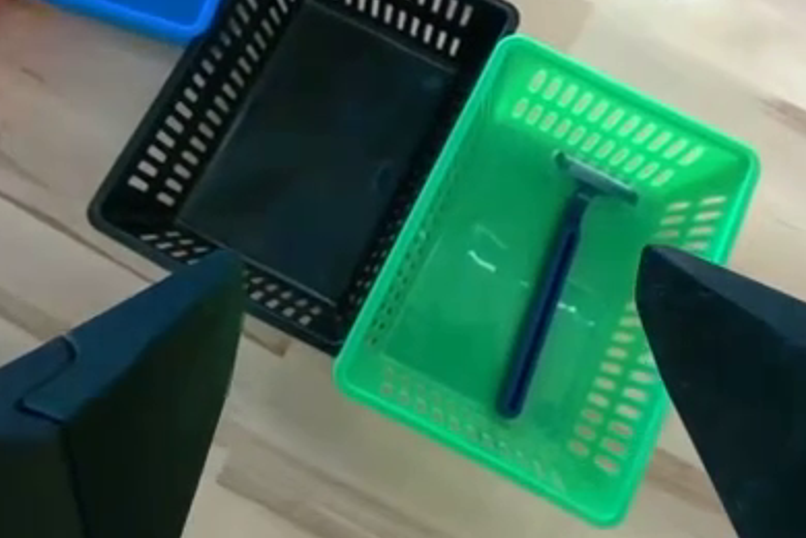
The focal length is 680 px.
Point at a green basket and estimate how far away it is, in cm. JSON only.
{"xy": [645, 156], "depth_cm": 29.3}
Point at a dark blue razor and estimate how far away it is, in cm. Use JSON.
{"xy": [552, 288], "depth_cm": 30.1}
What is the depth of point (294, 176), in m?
0.31
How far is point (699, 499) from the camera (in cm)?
28.9
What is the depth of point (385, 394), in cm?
24.6
